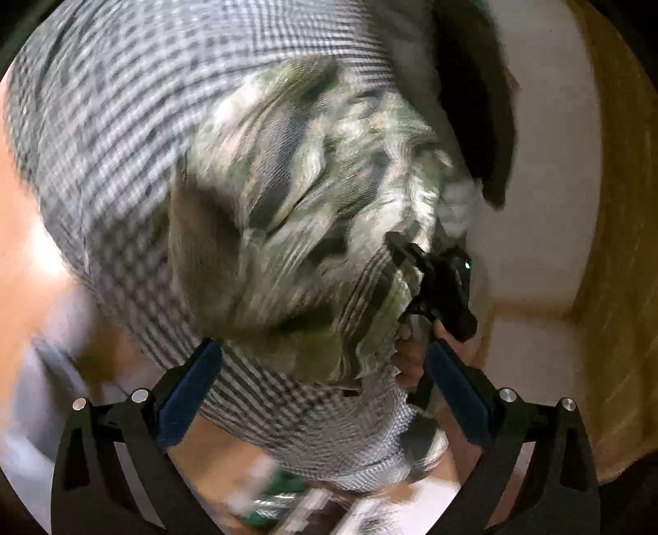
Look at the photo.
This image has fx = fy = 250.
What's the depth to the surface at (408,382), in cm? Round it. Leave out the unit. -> 29
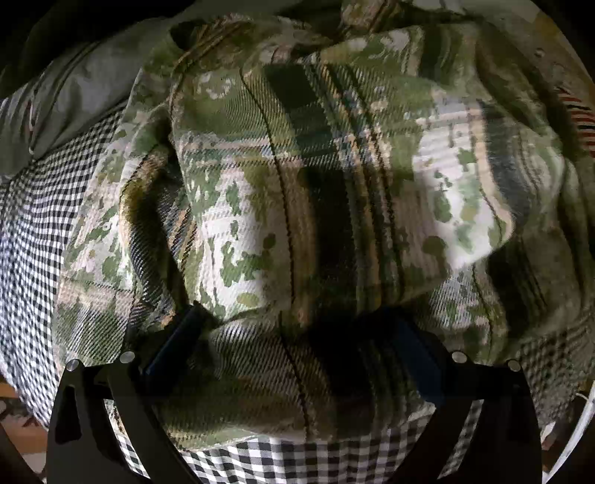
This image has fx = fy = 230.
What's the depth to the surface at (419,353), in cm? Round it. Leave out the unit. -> 11
